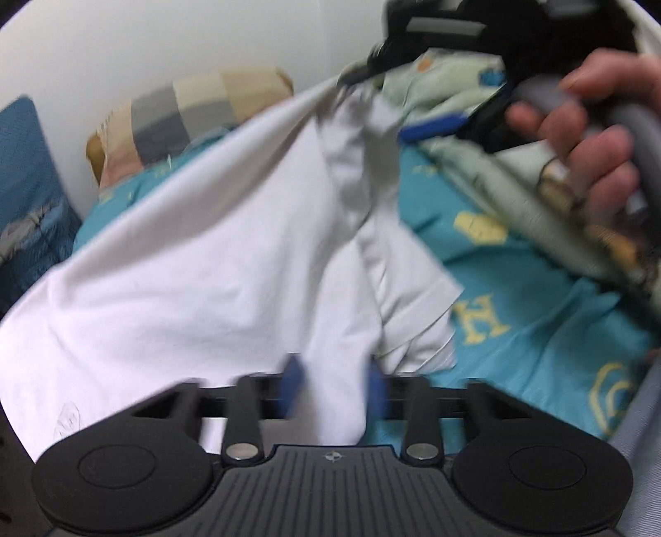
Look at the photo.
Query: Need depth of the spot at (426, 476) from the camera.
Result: 5.3 centimeters
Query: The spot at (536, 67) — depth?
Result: 11.8 centimeters
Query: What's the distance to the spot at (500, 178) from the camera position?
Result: 32.6 centimeters
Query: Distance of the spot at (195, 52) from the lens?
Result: 85.9 centimeters
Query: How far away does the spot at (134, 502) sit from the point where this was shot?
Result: 3.8 centimeters
